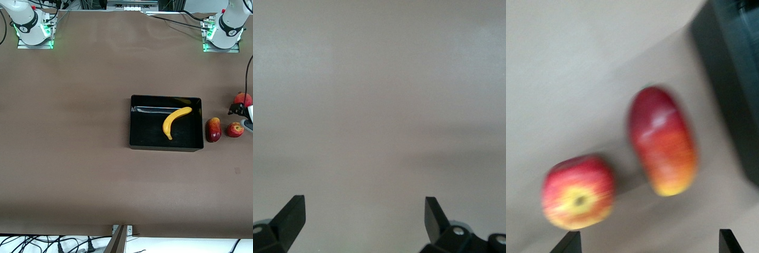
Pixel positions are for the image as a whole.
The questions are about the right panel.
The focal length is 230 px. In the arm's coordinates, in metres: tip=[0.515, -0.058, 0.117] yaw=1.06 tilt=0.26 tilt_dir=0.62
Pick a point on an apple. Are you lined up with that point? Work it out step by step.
Apple: at (578, 191)
Going straight down, the gripper lands at: (633, 179)
Error right in the picture ≈ -0.054 m
Error up in the picture ≈ 0.014 m (as if seen from straight overhead; perspective puts the point's pixel below the landing spot)
Picture right, in the arm's axes = (cos(yaw), sin(yaw)) = (cos(1.06), sin(1.06)) = (0.489, 0.872)
Picture up, in the arm's axes = (-sin(yaw), cos(yaw)) = (-0.872, 0.489)
Move = error right * picture right + error up * picture up = -0.054 * (0.489, 0.872) + 0.014 * (-0.872, 0.489) = (-0.039, -0.040) m
Goal = tip + move = (0.515, -0.058) + (-0.039, -0.040) = (0.476, -0.098) m
Length of the move = sqrt((-0.039)^2 + (-0.040)^2) = 0.056 m
Lined up (within 0.02 m)? 0.056 >= 0.02, so no
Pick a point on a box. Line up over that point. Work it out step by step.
Box: at (731, 114)
Going straight down, the gripper lands at: (633, 179)
Error right in the picture ≈ 0.110 m
Error up in the picture ≈ 0.076 m
Picture right, in the arm's axes = (cos(yaw), sin(yaw)) = (cos(1.06), sin(1.06)) = (0.489, 0.872)
Picture up, in the arm's axes = (-sin(yaw), cos(yaw)) = (-0.872, 0.489)
Move = error right * picture right + error up * picture up = 0.110 * (0.489, 0.872) + 0.076 * (-0.872, 0.489) = (-0.012, 0.133) m
Goal = tip + move = (0.515, -0.058) + (-0.012, 0.133) = (0.503, 0.075) m
Length of the move = sqrt((-0.012)^2 + 0.133^2) = 0.134 m
Lined up already (within 0.02 m)? 0.134 >= 0.02, so no
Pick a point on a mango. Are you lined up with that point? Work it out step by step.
Mango: at (662, 140)
Going straight down, the gripper lands at: (633, 179)
Error right in the picture ≈ 0.026 m
Error up in the picture ≈ 0.054 m
Picture right, in the arm's axes = (cos(yaw), sin(yaw)) = (cos(1.06), sin(1.06)) = (0.489, 0.872)
Picture up, in the arm's axes = (-sin(yaw), cos(yaw)) = (-0.872, 0.489)
Move = error right * picture right + error up * picture up = 0.026 * (0.489, 0.872) + 0.054 * (-0.872, 0.489) = (-0.034, 0.049) m
Goal = tip + move = (0.515, -0.058) + (-0.034, 0.049) = (0.481, -0.009) m
Length of the move = sqrt((-0.034)^2 + 0.049^2) = 0.060 m
Lined up (within 0.02 m)? 0.060 >= 0.02, so no
